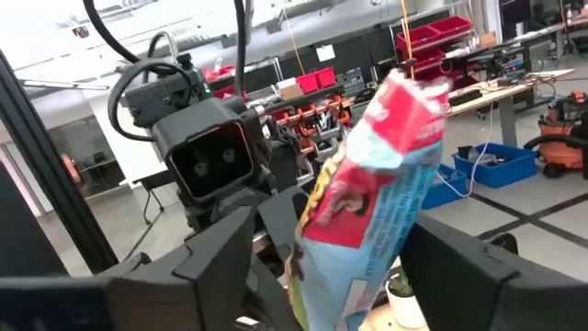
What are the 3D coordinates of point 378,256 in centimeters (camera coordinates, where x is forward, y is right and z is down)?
(8.7, 2.5, 2.6)

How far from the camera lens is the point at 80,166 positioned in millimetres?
4594

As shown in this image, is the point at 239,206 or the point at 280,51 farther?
the point at 280,51

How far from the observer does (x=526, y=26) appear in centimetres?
398.3

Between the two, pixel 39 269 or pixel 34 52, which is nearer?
pixel 39 269

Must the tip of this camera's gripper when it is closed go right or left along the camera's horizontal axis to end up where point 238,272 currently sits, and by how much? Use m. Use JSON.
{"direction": "left", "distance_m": 0.027}

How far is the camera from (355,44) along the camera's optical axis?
14.993 feet

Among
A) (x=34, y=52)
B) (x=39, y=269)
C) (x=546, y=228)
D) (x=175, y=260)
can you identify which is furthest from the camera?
(x=34, y=52)

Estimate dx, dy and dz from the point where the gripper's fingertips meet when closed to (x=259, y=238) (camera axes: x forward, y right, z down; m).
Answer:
(0.049, -0.029, 0.019)

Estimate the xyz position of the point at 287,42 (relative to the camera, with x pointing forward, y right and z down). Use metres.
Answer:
(4.613, -0.126, -1.937)

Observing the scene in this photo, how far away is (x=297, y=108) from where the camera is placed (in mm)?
2156

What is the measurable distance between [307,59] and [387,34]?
4.301ft

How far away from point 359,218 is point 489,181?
9.629 ft

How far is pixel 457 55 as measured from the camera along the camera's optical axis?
4180mm

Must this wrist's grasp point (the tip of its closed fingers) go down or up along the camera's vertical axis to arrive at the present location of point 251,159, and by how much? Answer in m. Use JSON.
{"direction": "up", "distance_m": 0.023}

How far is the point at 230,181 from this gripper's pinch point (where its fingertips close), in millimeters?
94

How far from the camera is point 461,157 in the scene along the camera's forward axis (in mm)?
2843

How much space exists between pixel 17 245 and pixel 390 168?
3.092m

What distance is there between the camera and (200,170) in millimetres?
175

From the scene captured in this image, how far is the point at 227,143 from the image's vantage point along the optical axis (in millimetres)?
176

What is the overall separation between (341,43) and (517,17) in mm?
2379

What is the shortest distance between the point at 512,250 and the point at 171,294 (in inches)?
32.20

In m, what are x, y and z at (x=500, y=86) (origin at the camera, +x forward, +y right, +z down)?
(2.473, 1.722, -0.675)

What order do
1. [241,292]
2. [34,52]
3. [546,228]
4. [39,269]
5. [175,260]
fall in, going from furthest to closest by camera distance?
[34,52] > [39,269] > [546,228] > [241,292] > [175,260]

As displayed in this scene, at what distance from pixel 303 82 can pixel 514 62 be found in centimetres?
263.1

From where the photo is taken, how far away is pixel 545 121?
2.385 meters

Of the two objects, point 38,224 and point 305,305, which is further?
point 38,224
